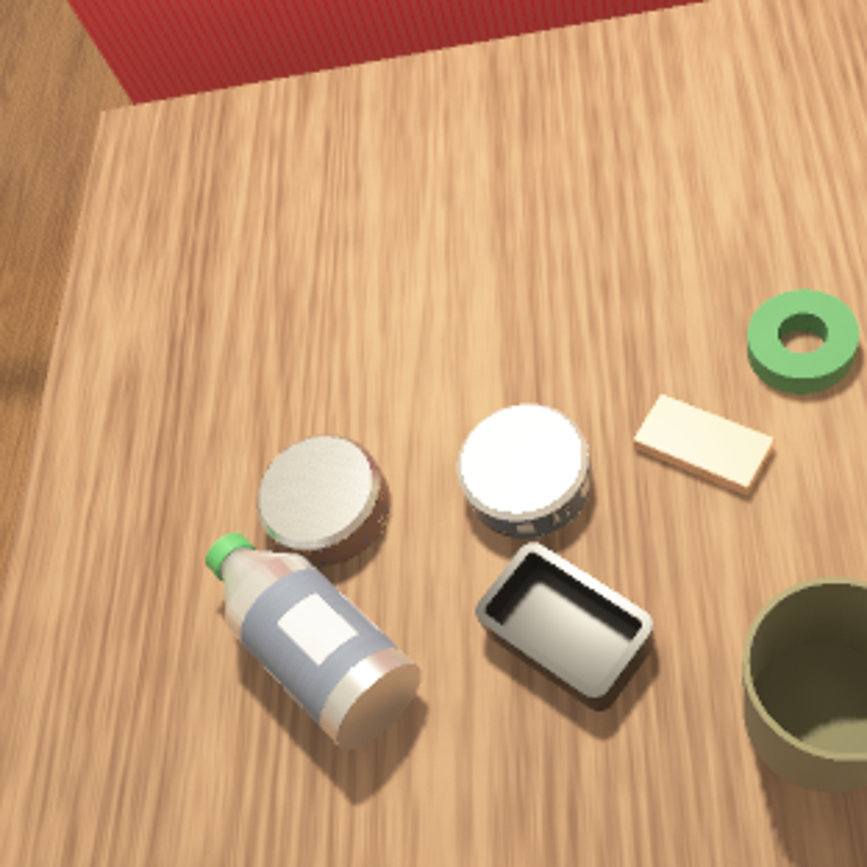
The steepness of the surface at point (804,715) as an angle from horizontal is 0 deg.
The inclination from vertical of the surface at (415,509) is 90 deg.
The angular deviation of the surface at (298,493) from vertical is 90 deg.
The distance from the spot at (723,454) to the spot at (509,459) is 13.6 cm.
